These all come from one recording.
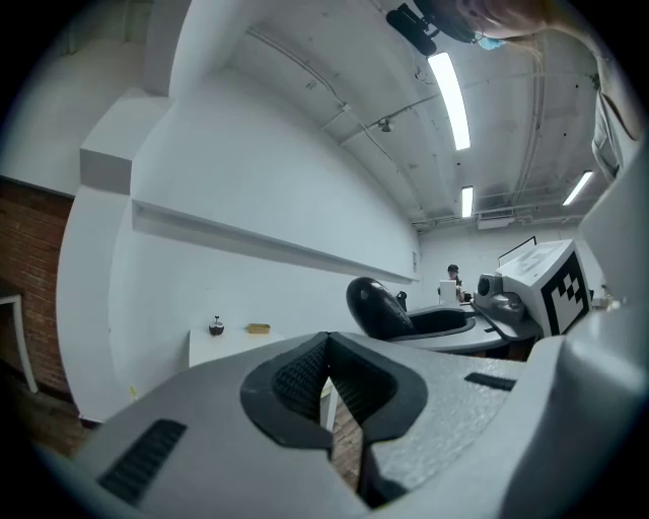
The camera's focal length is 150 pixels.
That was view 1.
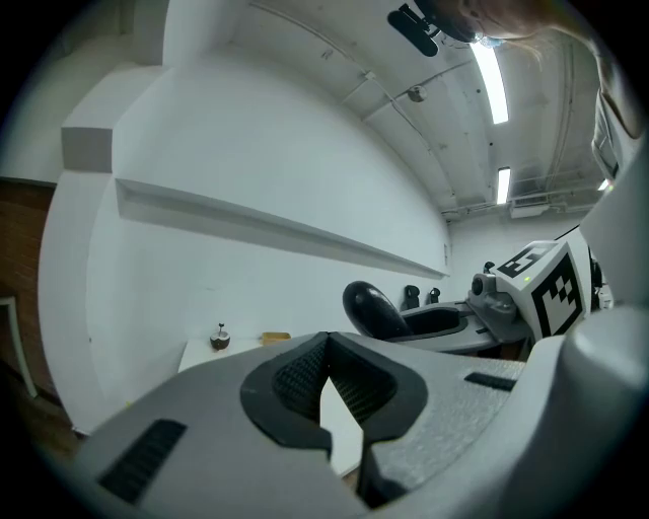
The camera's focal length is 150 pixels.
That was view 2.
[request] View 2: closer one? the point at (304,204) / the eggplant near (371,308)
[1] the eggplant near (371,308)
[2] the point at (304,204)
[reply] [1] the eggplant near (371,308)
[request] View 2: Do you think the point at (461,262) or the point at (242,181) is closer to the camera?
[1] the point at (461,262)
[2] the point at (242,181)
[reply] [2] the point at (242,181)
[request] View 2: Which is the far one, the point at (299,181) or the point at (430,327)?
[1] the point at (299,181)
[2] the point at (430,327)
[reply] [1] the point at (299,181)
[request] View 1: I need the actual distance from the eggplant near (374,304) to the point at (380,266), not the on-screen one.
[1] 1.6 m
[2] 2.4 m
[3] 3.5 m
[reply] [2] 2.4 m
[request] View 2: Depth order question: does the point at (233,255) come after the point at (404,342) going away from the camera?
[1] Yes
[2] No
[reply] [1] Yes
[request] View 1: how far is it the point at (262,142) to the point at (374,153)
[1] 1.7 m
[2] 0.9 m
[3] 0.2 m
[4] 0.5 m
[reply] [1] 1.7 m
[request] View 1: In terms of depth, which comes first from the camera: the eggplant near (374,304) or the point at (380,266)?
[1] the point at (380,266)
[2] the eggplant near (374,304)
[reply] [2] the eggplant near (374,304)
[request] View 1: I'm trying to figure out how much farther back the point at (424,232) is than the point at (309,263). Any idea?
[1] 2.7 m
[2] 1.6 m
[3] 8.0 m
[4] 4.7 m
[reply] [1] 2.7 m
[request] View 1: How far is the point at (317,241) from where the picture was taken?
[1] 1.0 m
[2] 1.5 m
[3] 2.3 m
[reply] [2] 1.5 m
